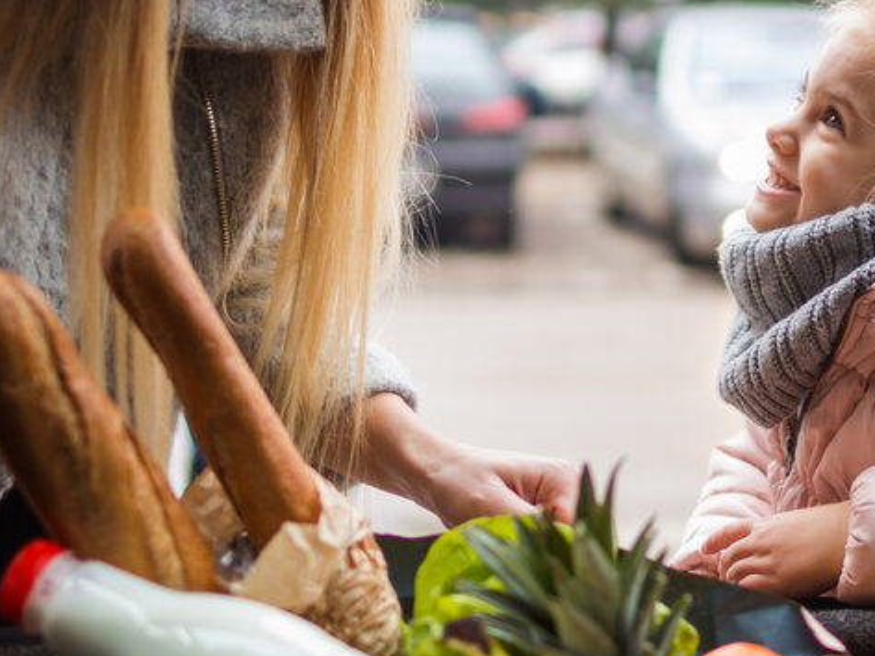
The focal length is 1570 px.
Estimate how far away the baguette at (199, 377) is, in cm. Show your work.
Opposite edges: (119, 215), (298, 523)
Physical span: about 20.2 cm
Apparent span = sqrt((298 - 119)^2 + (523 - 215)^2) = 356 px
Depth = focal length * physical span / apparent span = 1570 * 20.2 / 356 = 89.1 cm
